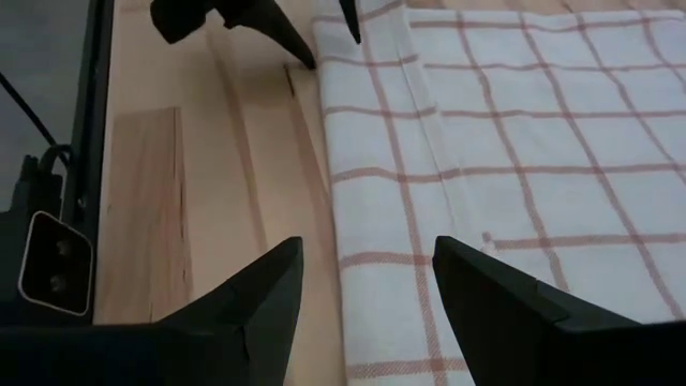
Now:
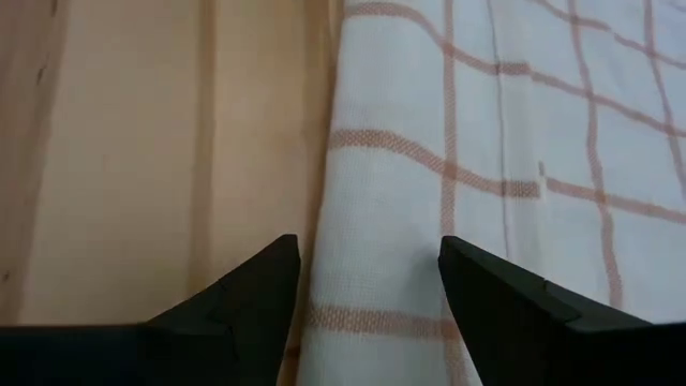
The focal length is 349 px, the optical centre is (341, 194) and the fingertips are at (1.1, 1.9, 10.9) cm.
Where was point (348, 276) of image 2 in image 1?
[363, 342]
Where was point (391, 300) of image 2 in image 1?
[391, 353]
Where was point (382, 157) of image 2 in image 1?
[368, 268]
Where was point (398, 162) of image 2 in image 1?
[379, 268]
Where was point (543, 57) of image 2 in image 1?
[475, 153]
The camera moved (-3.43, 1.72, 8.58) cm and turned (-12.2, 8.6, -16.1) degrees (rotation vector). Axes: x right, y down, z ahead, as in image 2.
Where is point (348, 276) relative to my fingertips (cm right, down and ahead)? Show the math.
In image 1: (363, 342)
Lens distortion: small
With the camera's turn undone = (363, 342) rotated by (12.2, -8.6, 16.1) degrees = (282, 255)
Parallax in x = 282 - 348 = -66 px
Pixels from centre = 282 - 341 = -59 px
Depth = (focal length * move right - pixels from centre * move ahead) / parallax = (349 * (-3.43) - (-59) * 8.58) / (-66) = (-1197.07 - (-506.22)) / (-66) = -690.85 / (-66) = 10.5 cm
Right of the camera = (x - centre x) * depth / focal length = (348 - 341) * 10.5 / 349 = 0.2 cm
Down from the camera = (y - centre y) * depth / focal length = (276 - 194) * 10.5 / 349 = 2.5 cm
Offset = (right, down, depth) - fingertips = (0.2, 2.5, 10.5) - (1.1, 1.9, 10.9) = (-0.9, 0.6, -0.4) cm
Would the fingertips close on that exact spot? yes
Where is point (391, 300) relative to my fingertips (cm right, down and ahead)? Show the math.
In image 1: (391, 353)
Lens distortion: small
With the camera's turn undone = (391, 353) rotated by (12.2, -8.6, 16.1) degrees = (304, 271)
Parallax in x = 304 - 391 = -87 px
Pixels from centre = 304 - 341 = -37 px
Depth = (focal length * move right - pixels from centre * move ahead) / parallax = (349 * (-3.43) - (-37) * 8.58) / (-87) = (-1197.07 - (-317.46)) / (-87) = -879.61 / (-87) = 10.1 cm
Right of the camera = (x - centre x) * depth / focal length = (391 - 341) * 10.1 / 349 = 1.4 cm
Down from the camera = (y - centre y) * depth / focal length = (300 - 194) * 10.1 / 349 = 3.1 cm
Offset = (right, down, depth) - fingertips = (1.4, 3.1, 10.1) - (1.1, 1.9, 10.9) = (0.3, 1.2, -0.8) cm
Would the fingertips close on that exact spot? yes
